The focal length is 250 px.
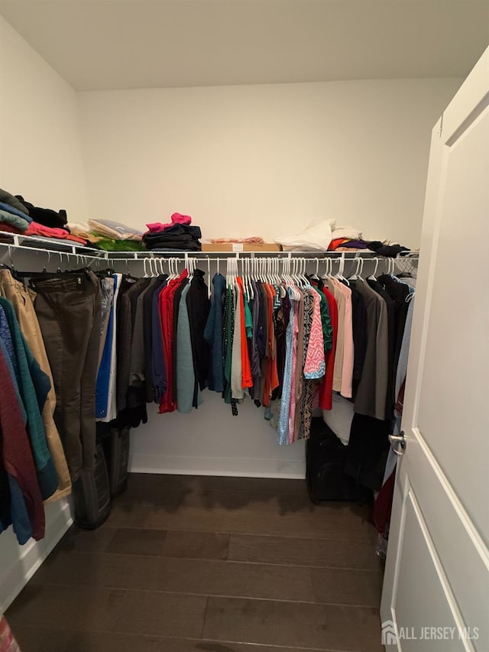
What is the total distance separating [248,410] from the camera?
6.58ft

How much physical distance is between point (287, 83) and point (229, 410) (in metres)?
2.35

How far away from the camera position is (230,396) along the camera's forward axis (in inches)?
58.3

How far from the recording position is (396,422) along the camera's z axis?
1331mm

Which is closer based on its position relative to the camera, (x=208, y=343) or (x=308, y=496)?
(x=208, y=343)

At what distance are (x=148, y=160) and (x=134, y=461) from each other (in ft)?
7.71

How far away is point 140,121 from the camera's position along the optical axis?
5.71 ft

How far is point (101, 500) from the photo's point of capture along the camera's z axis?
64.6 inches

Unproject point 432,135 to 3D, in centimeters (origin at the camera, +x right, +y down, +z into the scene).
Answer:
(64, -65, 85)

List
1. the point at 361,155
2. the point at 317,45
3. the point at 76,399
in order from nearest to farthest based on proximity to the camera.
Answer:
the point at 76,399 → the point at 317,45 → the point at 361,155

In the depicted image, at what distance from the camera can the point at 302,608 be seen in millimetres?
1245

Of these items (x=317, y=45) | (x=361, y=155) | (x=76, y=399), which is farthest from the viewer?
(x=361, y=155)

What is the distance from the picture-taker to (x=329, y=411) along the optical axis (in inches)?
62.1

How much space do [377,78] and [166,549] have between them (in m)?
3.26

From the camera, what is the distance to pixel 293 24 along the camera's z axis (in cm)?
128

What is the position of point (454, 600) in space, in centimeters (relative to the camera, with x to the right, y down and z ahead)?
(54, 71, 65)

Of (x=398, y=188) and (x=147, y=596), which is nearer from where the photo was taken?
(x=147, y=596)

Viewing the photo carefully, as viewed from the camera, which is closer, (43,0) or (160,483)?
(43,0)

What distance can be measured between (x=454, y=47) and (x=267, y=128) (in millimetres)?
1085

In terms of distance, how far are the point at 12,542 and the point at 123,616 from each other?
2.25 feet

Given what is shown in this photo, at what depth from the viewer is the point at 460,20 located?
1250 millimetres

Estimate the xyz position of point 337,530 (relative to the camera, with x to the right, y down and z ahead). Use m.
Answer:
(0.60, 1.32, 1.61)

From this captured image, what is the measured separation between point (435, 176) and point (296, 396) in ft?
3.67
